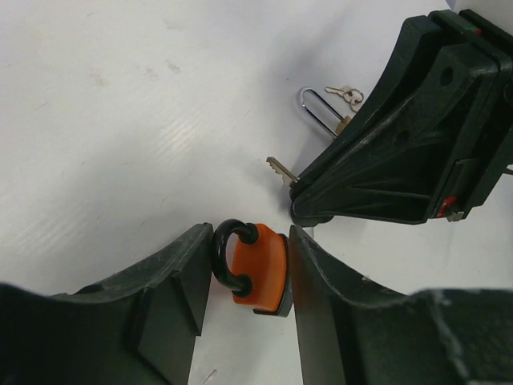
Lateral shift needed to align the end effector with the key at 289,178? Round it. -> That's 2 cm to the right.
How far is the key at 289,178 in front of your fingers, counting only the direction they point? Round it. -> 6 cm from the fingertips.
